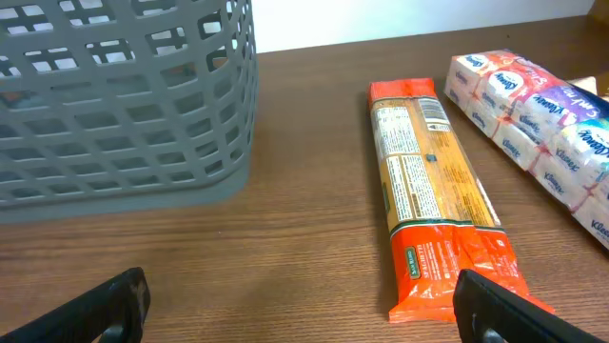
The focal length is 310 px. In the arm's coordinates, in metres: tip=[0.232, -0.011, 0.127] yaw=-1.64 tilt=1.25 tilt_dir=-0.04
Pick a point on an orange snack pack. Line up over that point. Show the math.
Orange snack pack: pixel (449, 238)
Where the gripper would land: below the image
Gap right in the image ≈ 0.097 m
Gap up in the image ≈ 0.083 m
Image right, in the arm's axes = (cos(yaw), sin(yaw)) = (cos(-1.64), sin(-1.64)) = (-0.069, -0.998)
Image up, in the arm's axes = (-sin(yaw), cos(yaw)) = (0.998, -0.069)
Move = gap right × image right + gap up × image up = 0.097 × (-0.069, -0.998) + 0.083 × (0.998, -0.069) = (0.076, -0.103) m
New position = tip + move = (0.232, -0.011) + (0.076, -0.103) = (0.308, -0.114) m
Length of the move = √(0.076² + (-0.103)²) = 0.128 m
Lined up already (within 0.02 m)? 0.128 ≥ 0.02, so no
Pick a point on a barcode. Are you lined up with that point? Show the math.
Barcode: pixel (434, 114)
Where the gripper would land: below the image
Gap right in the image ≈ 0.134 m
Gap up in the image ≈ 0.246 m
Image right, in the arm's axes = (cos(yaw), sin(yaw)) = (cos(-1.64), sin(-1.64)) = (-0.069, -0.998)
Image up, in the arm's axes = (-sin(yaw), cos(yaw)) = (0.998, -0.069)
Move = gap right × image right + gap up × image up = 0.134 × (-0.069, -0.998) + 0.246 × (0.998, -0.069) = (0.236, -0.151) m
New position = tip + move = (0.232, -0.011) + (0.236, -0.151) = (0.468, -0.162) m
Length of the move = √(0.236² + (-0.151)²) = 0.280 m
Lined up (within 0.02 m)? 0.280 ≥ 0.02, so no
